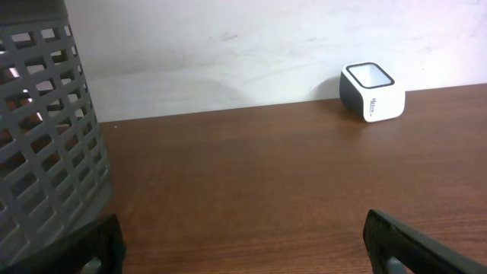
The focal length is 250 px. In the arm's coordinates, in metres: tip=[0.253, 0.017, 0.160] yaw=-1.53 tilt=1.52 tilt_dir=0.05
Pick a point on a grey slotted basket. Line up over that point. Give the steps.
Grey slotted basket: at (55, 167)
Where the gripper would land: below the picture
Error right in the picture ≈ -0.215 m
Error up in the picture ≈ 0.150 m
Picture right, in the arm's axes = (cos(yaw), sin(yaw)) = (cos(-1.53), sin(-1.53)) = (0.041, -0.999)
Picture up, in the arm's axes = (-sin(yaw), cos(yaw)) = (0.999, 0.041)
Move = error right × picture right + error up × picture up = -0.215 × (0.041, -0.999) + 0.150 × (0.999, 0.041) = (0.141, 0.221) m
Target = tip + move = (0.253, 0.017) + (0.141, 0.221) = (0.394, 0.238) m
Distance to move = √(0.141² + 0.221²) = 0.262 m
Already lined up (within 0.02 m)? 0.262 ≥ 0.02, so no
